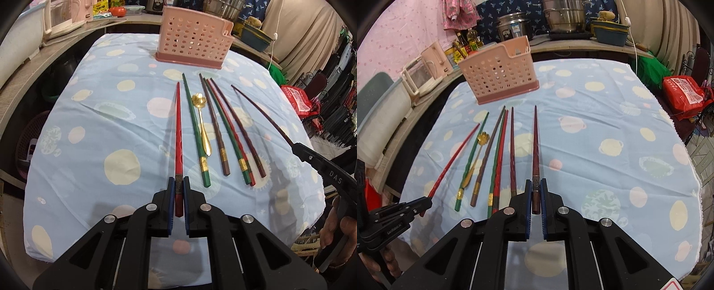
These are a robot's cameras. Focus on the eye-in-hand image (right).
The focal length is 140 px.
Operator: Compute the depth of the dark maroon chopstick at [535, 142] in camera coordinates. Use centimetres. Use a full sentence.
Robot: The dark maroon chopstick at [535, 142] lies at roughly 22.3 centimetres from the camera.
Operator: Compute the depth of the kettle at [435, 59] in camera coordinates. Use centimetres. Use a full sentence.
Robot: The kettle at [435, 59] lies at roughly 48.8 centimetres from the camera.
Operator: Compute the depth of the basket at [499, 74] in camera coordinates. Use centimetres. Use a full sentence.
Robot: The basket at [499, 74] lies at roughly 29.4 centimetres from the camera.
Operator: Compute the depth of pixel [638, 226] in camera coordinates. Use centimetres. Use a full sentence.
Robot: Pixel [638, 226] lies at roughly 11.7 centimetres from the camera.
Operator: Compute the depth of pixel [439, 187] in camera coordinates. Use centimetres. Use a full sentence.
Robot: Pixel [439, 187] lies at roughly 21.9 centimetres from the camera.
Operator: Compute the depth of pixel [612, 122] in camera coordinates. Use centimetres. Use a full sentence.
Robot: Pixel [612, 122] lies at roughly 22.0 centimetres from the camera.
